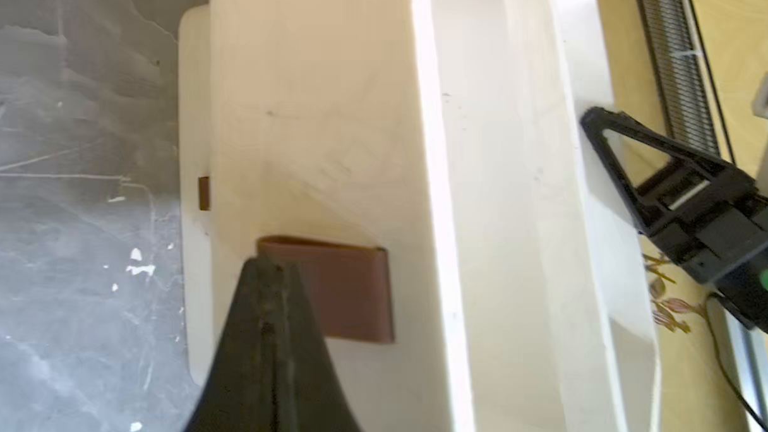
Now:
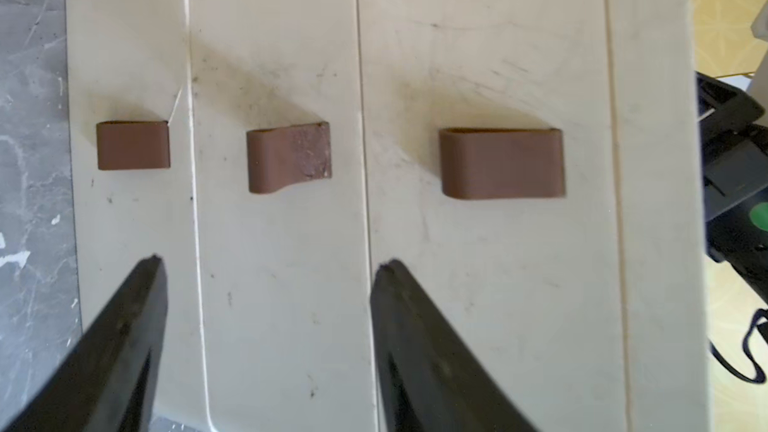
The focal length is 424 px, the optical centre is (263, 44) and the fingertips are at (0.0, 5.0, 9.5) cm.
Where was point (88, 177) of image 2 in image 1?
[191, 216]
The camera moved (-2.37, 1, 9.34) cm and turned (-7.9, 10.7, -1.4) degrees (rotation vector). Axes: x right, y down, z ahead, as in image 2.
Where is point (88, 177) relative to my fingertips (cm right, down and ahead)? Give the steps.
Same point in image 1: (191, 216)
Lens distortion: small, but non-square pixels can throw off triangulation
Estimated depth ≈ 21.5 cm
Right of the camera ≈ -8.9 cm
Down from the camera ≈ 6.4 cm
Offset = (right, down, depth) - fingertips = (-8.9, 6.4, 21.5) - (0.0, 5.0, 9.5) = (-8.9, 1.4, 12.0) cm
Would the fingertips close on that exact spot? no
